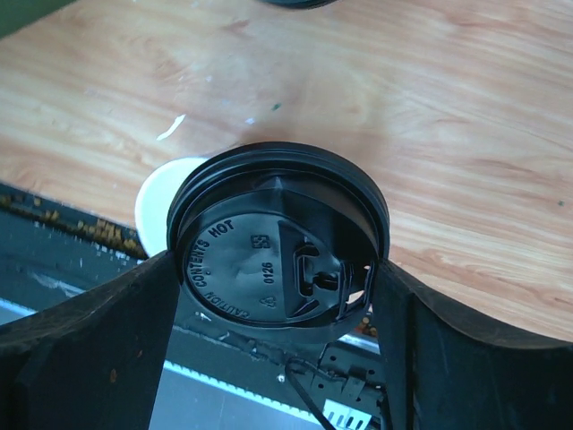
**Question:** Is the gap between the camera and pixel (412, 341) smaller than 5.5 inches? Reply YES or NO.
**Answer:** YES

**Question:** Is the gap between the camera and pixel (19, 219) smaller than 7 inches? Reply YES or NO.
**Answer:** NO

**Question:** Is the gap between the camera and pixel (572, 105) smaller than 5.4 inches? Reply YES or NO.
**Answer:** NO

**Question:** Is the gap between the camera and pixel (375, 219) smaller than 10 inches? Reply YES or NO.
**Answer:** YES

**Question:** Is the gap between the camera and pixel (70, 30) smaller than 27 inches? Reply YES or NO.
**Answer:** YES

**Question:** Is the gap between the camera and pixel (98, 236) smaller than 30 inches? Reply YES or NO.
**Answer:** YES

